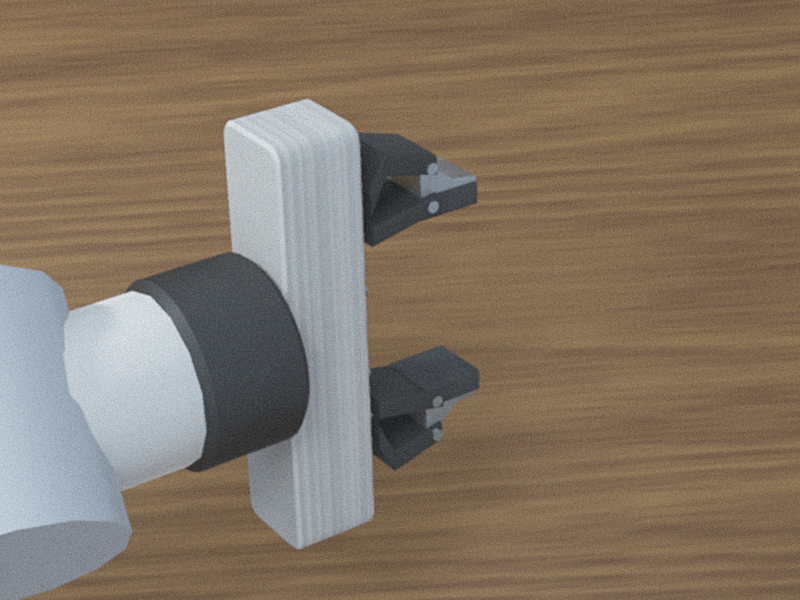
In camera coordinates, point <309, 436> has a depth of 73.7 cm.
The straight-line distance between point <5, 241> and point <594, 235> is 27.8 cm.
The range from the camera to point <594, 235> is 96.6 cm.
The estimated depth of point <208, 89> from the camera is 98.8 cm.
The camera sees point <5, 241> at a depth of 95.7 cm.
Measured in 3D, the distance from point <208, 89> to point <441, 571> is 26.2 cm.
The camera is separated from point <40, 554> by 65.9 cm.
